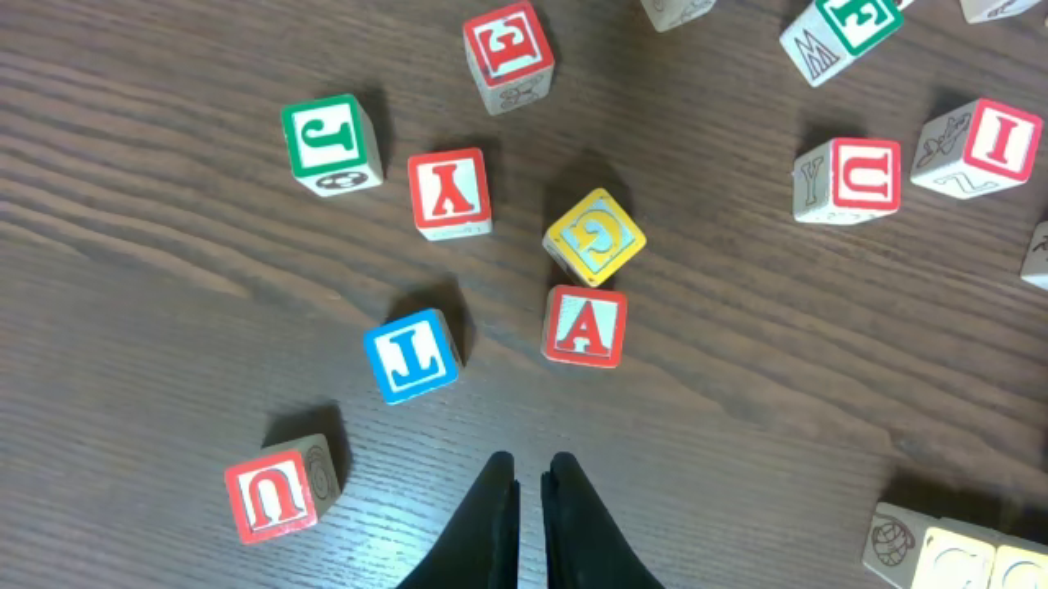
A gripper closing on the blue-faced cube near 410,346 needs an opening of about 3.2 cm.
In camera coordinates, the block near 511,59 has a depth of 21.6 cm.
